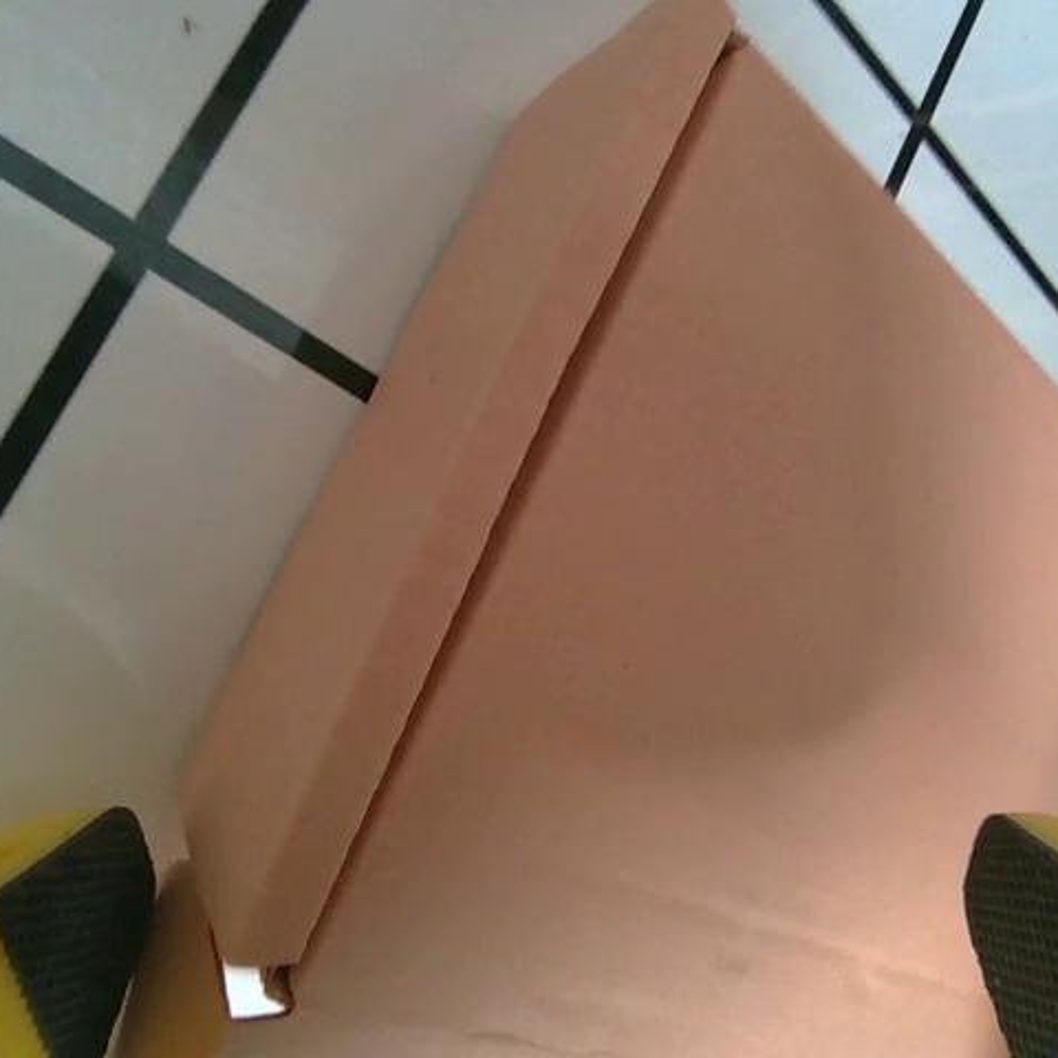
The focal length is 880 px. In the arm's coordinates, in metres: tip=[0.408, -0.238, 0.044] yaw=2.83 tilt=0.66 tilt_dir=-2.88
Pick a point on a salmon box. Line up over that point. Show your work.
Salmon box: at (717, 574)
Spot straight below the gripper: (557, 851)
Error right in the picture ≈ 0.017 m
Error up in the picture ≈ 0.030 m
Picture right, in the arm's axes = (cos(yaw), sin(yaw)) = (cos(2.83), sin(2.83)) = (-0.952, 0.307)
Picture up, in the arm's axes = (-sin(yaw), cos(yaw)) = (-0.307, -0.952)
Move = error right * picture right + error up * picture up = 0.017 * (-0.952, 0.307) + 0.030 * (-0.307, -0.952) = (-0.025, -0.023) m
New position = tip + move = (0.408, -0.238) + (-0.025, -0.023) = (0.383, -0.261) m
Length of the move = sqrt((-0.025)^2 + (-0.023)^2) = 0.034 m
Lined up before the move (within 0.02 m)? 0.034 >= 0.02, so no
